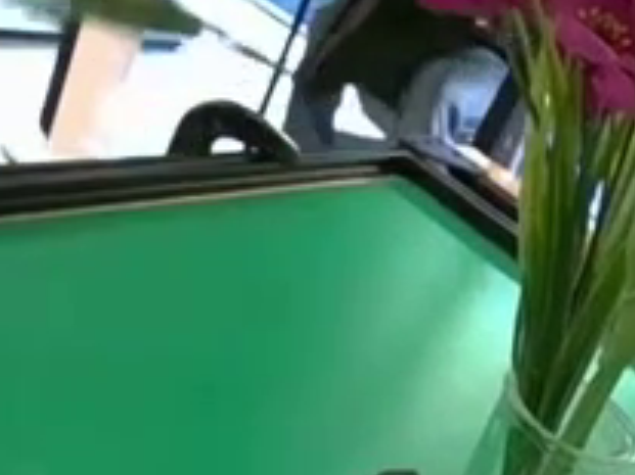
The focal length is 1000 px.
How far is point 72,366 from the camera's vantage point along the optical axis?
1.550ft

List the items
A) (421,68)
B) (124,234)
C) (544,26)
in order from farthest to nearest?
(124,234), (421,68), (544,26)

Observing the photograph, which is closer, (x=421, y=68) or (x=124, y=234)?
(x=421, y=68)

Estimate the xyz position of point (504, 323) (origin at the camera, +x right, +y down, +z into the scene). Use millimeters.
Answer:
(137, 62, 712)

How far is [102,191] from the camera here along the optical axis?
2.015ft

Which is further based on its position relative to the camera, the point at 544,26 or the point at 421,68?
the point at 421,68

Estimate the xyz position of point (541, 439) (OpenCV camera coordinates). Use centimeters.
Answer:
(6.4, 5.8, 27.5)

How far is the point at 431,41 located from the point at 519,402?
9.02 inches

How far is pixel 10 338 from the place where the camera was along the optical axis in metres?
0.473

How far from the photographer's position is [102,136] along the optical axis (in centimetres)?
295.1

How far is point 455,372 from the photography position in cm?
61.8

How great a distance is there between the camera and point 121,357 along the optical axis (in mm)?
492

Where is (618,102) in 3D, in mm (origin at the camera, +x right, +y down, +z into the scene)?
(74, -33, 242)

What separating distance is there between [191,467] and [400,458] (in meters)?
0.121

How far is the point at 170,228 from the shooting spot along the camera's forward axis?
2.057 ft

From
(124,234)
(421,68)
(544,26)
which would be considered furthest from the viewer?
(124,234)

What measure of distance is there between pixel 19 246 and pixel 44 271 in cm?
2.2

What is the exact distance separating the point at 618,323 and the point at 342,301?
1.272ft

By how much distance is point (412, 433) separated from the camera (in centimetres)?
53.7

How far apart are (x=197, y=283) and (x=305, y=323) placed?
0.066 meters

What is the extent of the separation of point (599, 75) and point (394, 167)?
2.086 ft

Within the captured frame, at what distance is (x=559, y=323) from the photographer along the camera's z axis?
0.922ft
